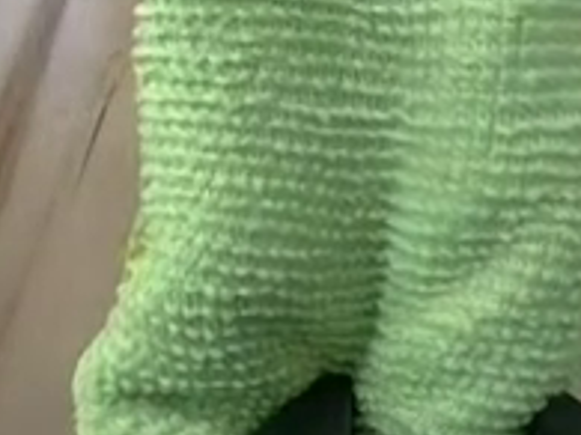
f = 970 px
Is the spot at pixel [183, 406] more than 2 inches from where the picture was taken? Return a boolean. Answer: True
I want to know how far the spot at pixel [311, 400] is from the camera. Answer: About 3.8 inches
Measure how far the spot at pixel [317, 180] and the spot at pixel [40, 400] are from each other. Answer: About 1.4 inches
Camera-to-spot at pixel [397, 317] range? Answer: About 3.7 inches
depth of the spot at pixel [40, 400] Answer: About 3.9 inches
